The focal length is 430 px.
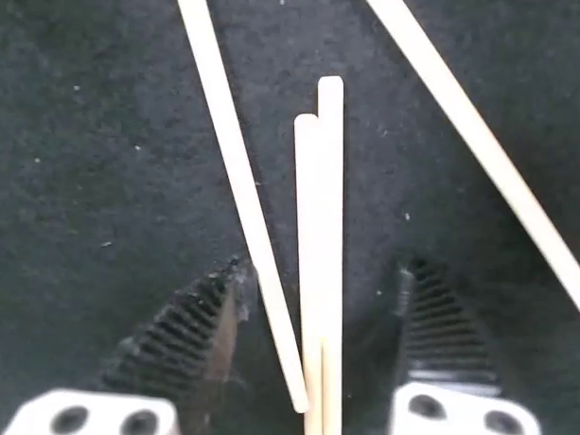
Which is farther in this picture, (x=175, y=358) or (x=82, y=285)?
(x=82, y=285)

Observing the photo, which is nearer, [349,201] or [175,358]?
[175,358]

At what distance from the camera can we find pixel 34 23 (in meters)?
0.10

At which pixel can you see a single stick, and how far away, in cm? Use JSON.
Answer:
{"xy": [235, 187], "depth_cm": 11.2}

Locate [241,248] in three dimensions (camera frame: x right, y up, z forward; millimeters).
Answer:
(-13, -8, 118)

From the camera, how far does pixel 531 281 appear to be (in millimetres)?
122

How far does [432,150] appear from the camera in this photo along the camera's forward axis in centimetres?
11.0

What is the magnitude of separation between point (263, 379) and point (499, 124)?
9.8 cm

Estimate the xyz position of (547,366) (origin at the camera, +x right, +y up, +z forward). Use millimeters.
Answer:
(78, -45, 132)

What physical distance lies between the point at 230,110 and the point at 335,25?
3.2 cm

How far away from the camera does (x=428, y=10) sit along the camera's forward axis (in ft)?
0.33

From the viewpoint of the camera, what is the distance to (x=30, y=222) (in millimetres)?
115

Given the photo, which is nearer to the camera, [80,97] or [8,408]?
[80,97]

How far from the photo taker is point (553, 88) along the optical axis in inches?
4.15

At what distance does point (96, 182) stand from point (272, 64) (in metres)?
0.06

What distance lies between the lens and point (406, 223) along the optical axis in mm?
116

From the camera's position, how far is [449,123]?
4.24 inches

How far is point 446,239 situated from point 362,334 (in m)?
0.04
